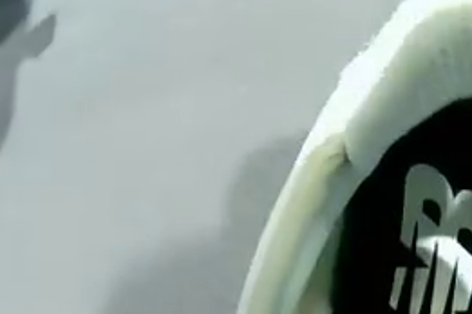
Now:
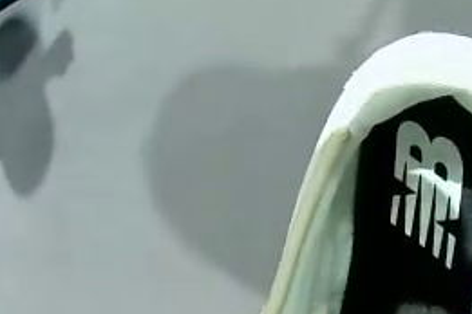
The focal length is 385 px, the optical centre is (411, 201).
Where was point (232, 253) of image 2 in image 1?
[161, 305]
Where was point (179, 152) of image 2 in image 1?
[128, 170]
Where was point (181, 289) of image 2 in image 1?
out of view
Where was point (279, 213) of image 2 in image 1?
[223, 270]
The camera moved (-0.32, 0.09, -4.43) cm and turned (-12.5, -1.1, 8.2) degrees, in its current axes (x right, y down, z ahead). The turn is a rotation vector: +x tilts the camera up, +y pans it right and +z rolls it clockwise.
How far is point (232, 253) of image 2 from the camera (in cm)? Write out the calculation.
In image 1: (161, 305)
Lens distortion: too large to triangulate
Estimated depth ~ 19.0 cm
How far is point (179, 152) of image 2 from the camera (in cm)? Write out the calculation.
In image 1: (128, 170)
Lens distortion: too large to triangulate
Estimated depth ~ 18.7 cm
